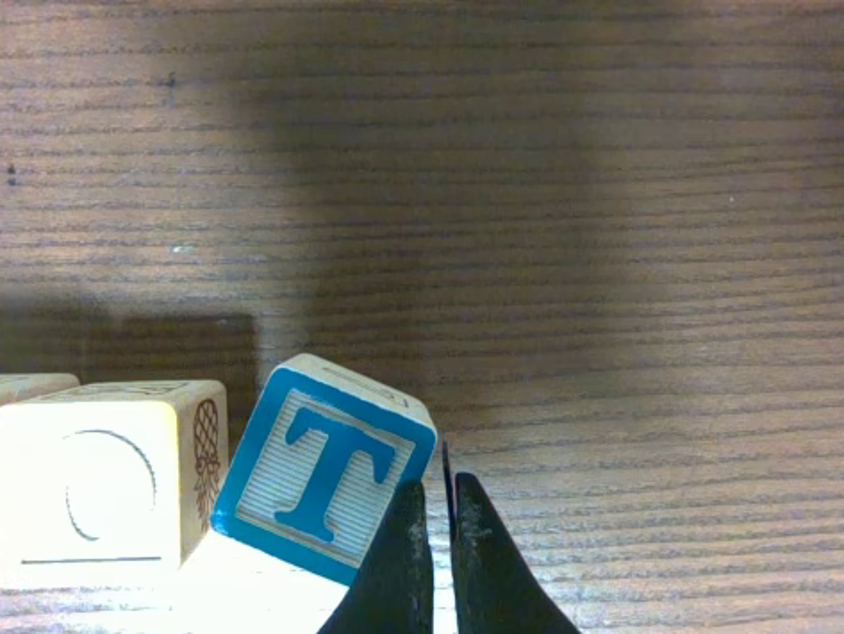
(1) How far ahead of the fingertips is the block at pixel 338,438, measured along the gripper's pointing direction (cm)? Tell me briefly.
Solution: 0.7 centimetres along the approach axis.
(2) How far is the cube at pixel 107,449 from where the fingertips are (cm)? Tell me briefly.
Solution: That's about 5.3 centimetres.
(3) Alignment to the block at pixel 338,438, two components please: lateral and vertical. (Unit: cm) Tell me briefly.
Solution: That's 1.4 centimetres to the left and 1.3 centimetres up.
